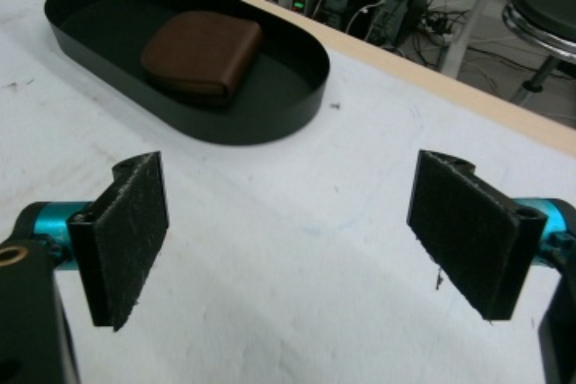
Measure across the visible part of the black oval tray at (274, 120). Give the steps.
True size: about 20.4 cm
Edge pixels: (93, 72), (328, 72)
Size in the image = 328 - 93 = 235 px
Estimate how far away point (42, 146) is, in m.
0.253
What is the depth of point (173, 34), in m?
0.303
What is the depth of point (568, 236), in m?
0.077
